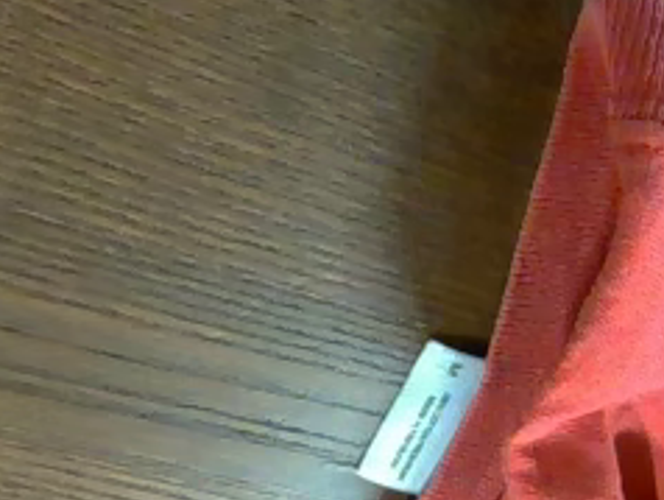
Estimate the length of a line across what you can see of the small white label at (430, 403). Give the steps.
Physical size ≈ 3.4 cm
Edges: (386, 487), (459, 349)
Apparent size = √((459 − 386)² + (487 − 349)²) = 156 px
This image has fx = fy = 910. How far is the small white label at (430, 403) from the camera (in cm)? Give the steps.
Depth = focal length × physical size / apparent size = 910 × 3.4 / 156 = 19.8 cm
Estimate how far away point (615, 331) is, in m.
0.15
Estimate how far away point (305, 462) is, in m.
0.19
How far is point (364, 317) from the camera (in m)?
0.17
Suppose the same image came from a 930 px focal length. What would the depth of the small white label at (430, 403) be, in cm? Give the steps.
Depth = focal length × physical size / apparent size = 930 × 3.4 / 156 = 20.3 cm
